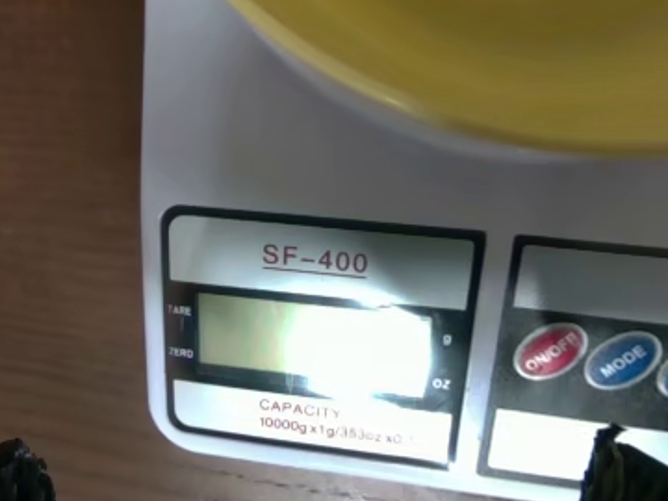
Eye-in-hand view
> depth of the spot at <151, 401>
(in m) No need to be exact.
Approx. 0.14 m.
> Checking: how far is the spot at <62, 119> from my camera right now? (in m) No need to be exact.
Approx. 0.15 m.
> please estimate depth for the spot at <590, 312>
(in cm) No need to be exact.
Approx. 12 cm.
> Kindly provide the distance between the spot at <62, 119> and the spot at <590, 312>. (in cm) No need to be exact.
Approx. 13 cm.
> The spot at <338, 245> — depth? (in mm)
Approx. 126 mm.
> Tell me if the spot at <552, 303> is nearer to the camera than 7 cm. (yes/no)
No.
